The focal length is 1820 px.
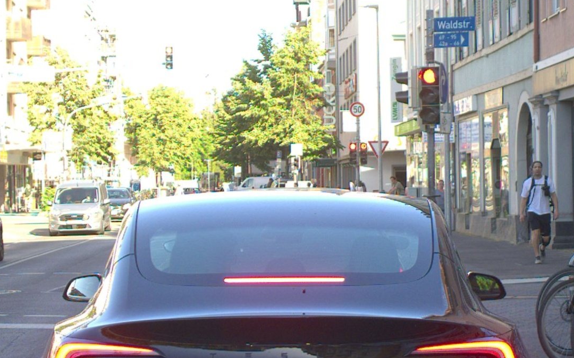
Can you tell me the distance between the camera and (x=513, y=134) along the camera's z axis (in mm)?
46412

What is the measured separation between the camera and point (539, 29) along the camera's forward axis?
1640 inches

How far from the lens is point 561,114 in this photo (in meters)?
39.1

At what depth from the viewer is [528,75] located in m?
43.4

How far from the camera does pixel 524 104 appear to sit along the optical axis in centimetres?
4395

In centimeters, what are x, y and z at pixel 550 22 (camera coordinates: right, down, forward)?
(576, -341, 3993)

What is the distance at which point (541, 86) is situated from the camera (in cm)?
4153

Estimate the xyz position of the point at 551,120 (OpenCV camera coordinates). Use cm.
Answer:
(569, -125, 3922)

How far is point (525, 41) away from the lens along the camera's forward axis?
144 feet

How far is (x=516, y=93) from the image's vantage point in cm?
4489

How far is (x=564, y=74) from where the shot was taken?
3828 cm
